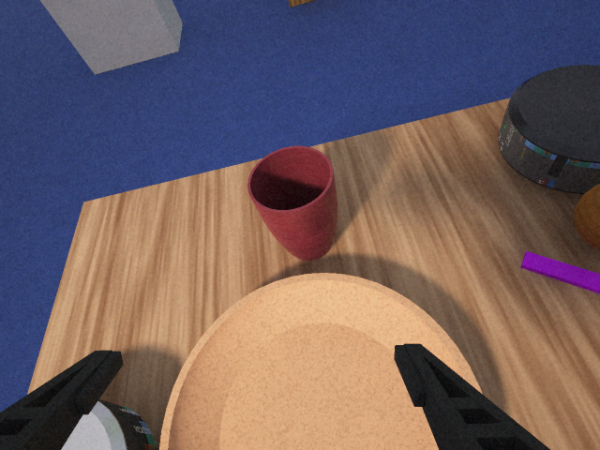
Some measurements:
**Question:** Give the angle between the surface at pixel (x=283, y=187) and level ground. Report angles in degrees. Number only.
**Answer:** 86

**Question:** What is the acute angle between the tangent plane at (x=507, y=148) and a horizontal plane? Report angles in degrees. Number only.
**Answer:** 90

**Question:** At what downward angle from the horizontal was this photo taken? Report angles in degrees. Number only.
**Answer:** 54

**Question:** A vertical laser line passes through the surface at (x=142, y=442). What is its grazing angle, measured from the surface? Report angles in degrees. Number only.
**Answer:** 0

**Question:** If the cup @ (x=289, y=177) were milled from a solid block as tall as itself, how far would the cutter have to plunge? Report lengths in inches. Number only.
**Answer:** 2

